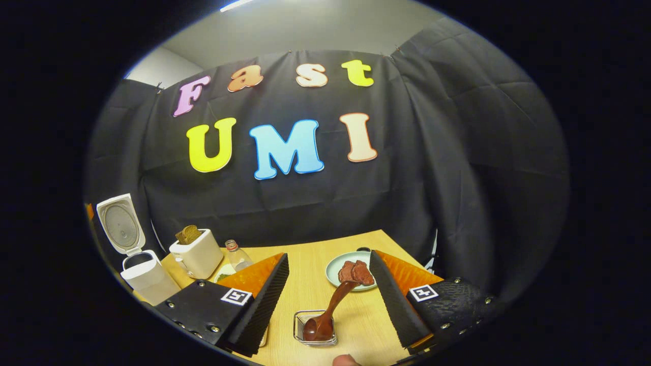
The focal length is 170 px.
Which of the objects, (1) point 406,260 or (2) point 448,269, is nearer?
(1) point 406,260

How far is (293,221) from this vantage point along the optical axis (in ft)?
2.657

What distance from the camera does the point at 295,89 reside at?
30.00 inches

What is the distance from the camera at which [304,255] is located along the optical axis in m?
0.585

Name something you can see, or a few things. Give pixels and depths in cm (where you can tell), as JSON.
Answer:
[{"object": "small clear chopstick holder", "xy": [298, 329]}, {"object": "table", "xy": [322, 262], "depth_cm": 52.8}, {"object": "small bottle", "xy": [236, 256], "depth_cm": 32.9}]

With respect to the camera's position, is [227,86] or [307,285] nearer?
[307,285]

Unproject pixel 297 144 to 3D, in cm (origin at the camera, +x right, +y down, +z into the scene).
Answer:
(-15.2, -23.6, 78.9)

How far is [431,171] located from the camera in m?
0.680

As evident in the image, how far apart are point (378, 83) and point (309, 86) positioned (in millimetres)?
439

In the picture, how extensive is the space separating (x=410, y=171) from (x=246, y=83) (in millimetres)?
1110

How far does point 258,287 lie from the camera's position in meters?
0.077

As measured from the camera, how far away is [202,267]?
0.390 metres

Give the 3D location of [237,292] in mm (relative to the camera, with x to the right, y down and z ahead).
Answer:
(-51, 68, 63)

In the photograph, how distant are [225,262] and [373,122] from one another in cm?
106.9

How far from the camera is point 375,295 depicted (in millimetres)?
324

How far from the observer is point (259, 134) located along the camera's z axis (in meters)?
0.759

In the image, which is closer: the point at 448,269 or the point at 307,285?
the point at 307,285

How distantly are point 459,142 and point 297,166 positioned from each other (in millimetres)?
811
